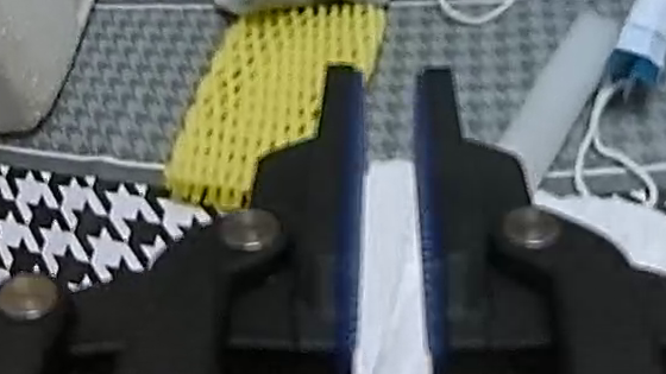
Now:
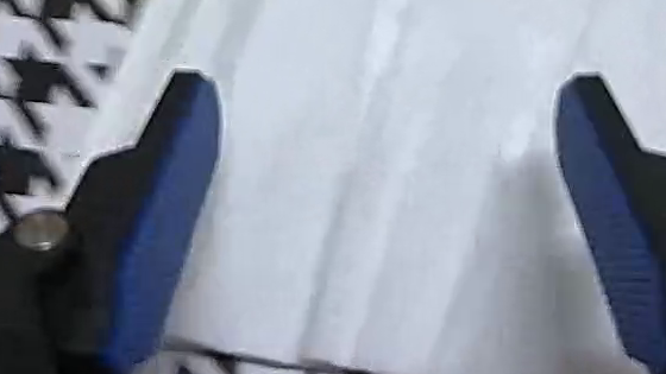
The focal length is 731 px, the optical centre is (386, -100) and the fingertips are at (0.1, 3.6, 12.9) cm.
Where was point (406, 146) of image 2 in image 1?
[421, 340]
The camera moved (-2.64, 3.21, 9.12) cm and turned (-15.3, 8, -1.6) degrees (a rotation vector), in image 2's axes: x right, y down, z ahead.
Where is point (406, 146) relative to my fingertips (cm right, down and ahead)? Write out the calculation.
Same point in image 1: (421, 340)
Lens distortion: large, but it has little effect on this depth
Corrected for the turn = (421, 340) rotated by (15.3, -8, 1.6) degrees = (311, 106)
Parallax in x = 311 - 406 = -95 px
Pixels from centre = 311 - 386 = -75 px
Depth = (focal length * move right - pixels from centre * move ahead) / parallax = (731 * (-2.64) - (-75) * 9.12) / (-95) = (-1929.84 - (-684)) / (-95) = -1245.84 / (-95) = 13.1 cm
Right of the camera ~ 0.4 cm
Down from the camera ~ 4.6 cm
Offset = (right, down, depth) - fingertips = (0.4, 4.6, 13.1) - (0.1, 3.6, 12.9) = (0.3, 1.0, 0.2) cm
Between the fingers? maybe
